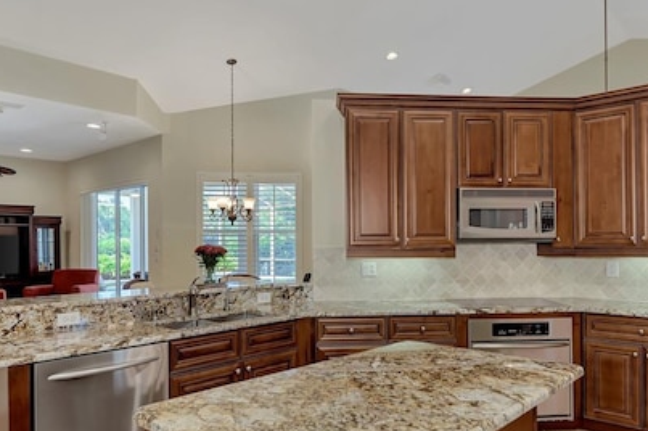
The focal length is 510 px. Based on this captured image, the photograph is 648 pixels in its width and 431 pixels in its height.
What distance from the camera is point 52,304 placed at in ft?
9.42

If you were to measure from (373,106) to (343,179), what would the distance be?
66 cm

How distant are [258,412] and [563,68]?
6436 millimetres

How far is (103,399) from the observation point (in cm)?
247

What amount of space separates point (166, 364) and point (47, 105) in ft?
14.2

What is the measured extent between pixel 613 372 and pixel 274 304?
2.45 m

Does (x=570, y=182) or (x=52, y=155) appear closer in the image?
(x=570, y=182)

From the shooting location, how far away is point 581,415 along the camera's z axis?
343 centimetres

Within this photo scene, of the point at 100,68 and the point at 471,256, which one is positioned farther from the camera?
the point at 100,68

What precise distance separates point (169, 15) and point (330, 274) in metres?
2.73

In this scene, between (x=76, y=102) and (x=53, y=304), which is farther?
(x=76, y=102)

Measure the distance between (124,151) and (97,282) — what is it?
2.04 meters

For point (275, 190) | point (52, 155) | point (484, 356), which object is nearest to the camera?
point (484, 356)

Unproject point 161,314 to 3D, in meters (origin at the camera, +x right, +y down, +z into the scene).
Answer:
(-1.01, 0.63, 3.33)

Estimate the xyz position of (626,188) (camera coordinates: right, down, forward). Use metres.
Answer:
(2.20, -0.19, 3.53)

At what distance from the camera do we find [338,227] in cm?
416

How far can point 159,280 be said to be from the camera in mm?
7513

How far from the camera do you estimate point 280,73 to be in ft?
21.0

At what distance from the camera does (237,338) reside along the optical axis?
10.3 feet

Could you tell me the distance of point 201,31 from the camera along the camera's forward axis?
5155 mm

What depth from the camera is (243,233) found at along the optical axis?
296 inches

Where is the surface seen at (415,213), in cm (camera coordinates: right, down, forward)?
(70, -2, 383)

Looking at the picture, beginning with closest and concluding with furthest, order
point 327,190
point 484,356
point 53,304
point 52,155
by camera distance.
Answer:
1. point 484,356
2. point 53,304
3. point 327,190
4. point 52,155
